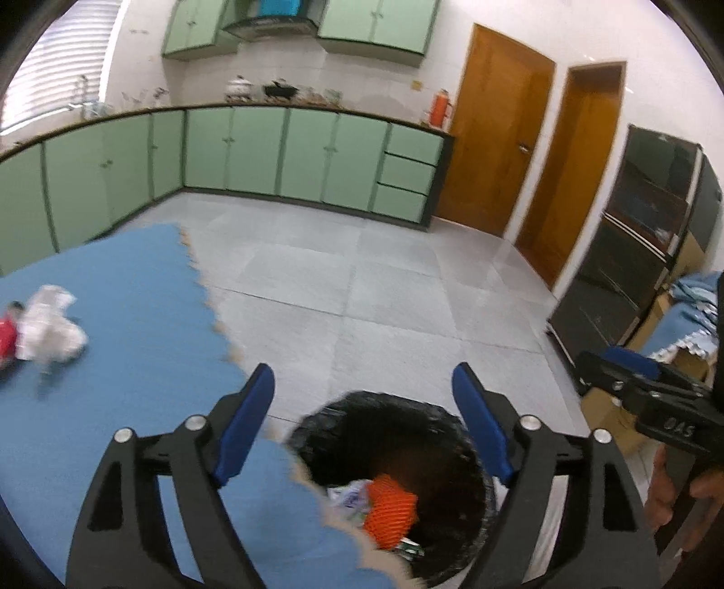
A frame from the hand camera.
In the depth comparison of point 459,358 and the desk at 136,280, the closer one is the desk at 136,280.
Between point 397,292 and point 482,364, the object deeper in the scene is point 397,292.
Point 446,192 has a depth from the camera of 2326 millimetres.
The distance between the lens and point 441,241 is 1983 millimetres.
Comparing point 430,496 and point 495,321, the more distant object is point 495,321.
